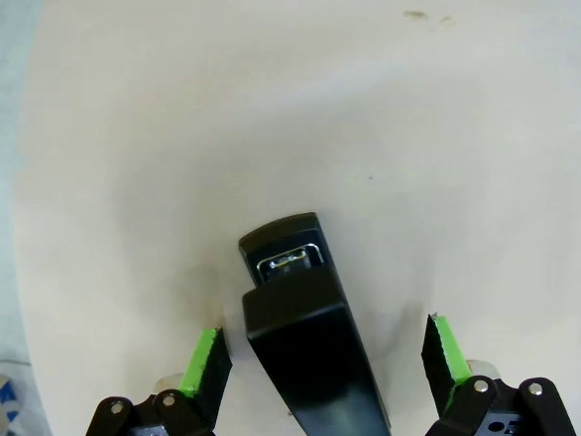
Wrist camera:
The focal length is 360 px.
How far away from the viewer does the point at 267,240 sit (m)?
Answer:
0.135 m from the camera.
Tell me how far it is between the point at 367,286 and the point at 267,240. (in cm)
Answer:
~4.9 cm
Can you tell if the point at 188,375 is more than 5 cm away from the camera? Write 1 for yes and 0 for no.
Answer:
1
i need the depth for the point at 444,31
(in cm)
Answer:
Roughly 13.2 cm from the viewpoint.
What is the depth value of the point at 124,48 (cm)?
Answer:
Approximately 12.7 cm.
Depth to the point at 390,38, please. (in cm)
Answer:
The depth is 13.2 cm.
